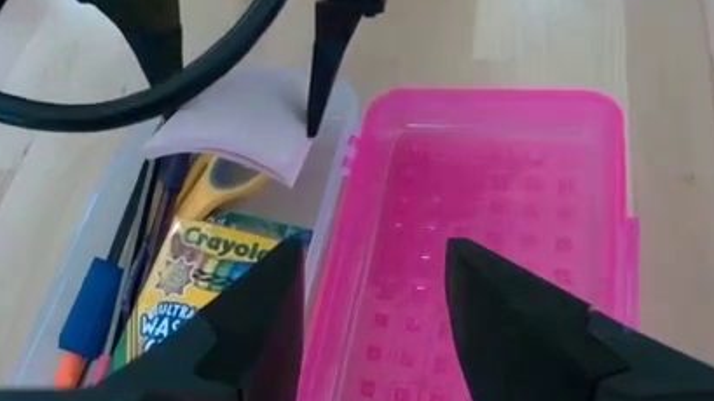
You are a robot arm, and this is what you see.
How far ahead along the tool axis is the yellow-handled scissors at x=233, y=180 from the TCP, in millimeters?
218

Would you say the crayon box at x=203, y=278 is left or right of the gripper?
left

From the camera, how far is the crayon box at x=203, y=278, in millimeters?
281

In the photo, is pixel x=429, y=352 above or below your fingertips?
below

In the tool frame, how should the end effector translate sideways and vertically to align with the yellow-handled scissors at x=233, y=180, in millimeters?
71 to the left, 68 down

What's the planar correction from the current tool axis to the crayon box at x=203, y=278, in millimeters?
76 to the left, 93 down

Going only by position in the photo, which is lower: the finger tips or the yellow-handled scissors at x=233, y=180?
the finger tips

